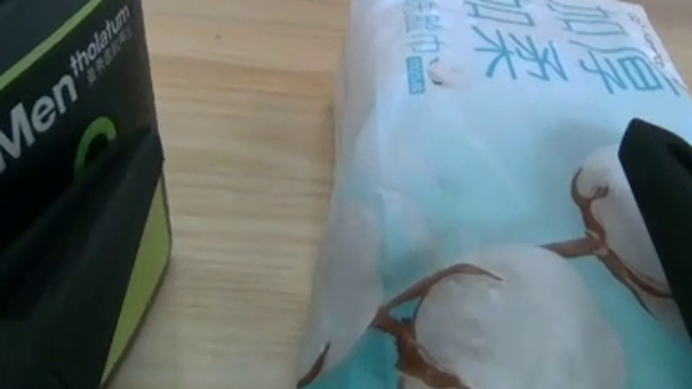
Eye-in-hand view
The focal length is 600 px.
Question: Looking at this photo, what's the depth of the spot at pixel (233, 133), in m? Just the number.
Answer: 0.219

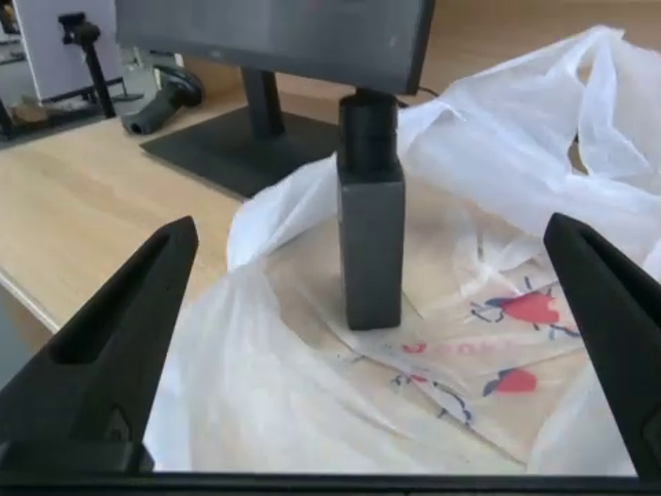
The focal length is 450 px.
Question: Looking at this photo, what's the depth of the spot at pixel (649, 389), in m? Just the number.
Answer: 0.079

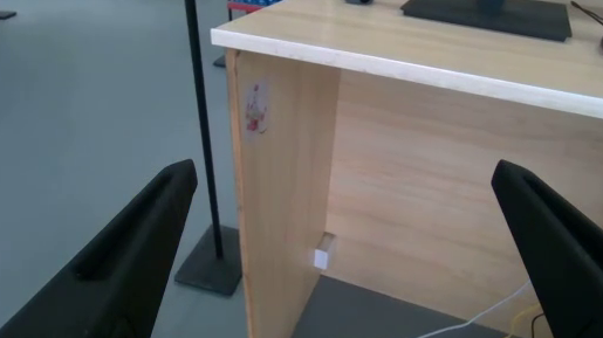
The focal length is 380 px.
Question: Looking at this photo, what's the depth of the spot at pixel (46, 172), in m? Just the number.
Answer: 1.877

